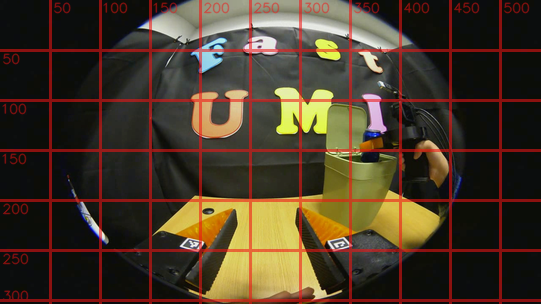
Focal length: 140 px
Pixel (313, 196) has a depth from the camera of 0.621m.
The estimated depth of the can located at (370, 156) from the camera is 0.293m.
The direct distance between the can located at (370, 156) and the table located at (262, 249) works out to 0.412m.
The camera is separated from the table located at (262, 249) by 0.283m.
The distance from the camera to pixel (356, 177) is 0.263m.
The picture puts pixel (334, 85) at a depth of 0.575m.
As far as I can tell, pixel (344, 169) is 0.297m from the camera.
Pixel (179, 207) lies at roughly 0.587m from the camera.
